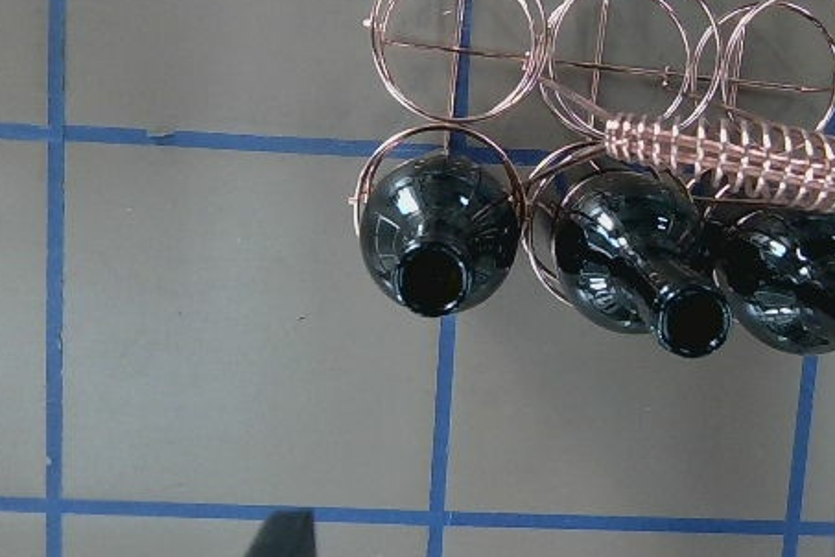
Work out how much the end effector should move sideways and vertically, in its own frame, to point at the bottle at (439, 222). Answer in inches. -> Left 1.6 in / up 1.4 in.
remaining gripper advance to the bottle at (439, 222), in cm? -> 19.0 cm.
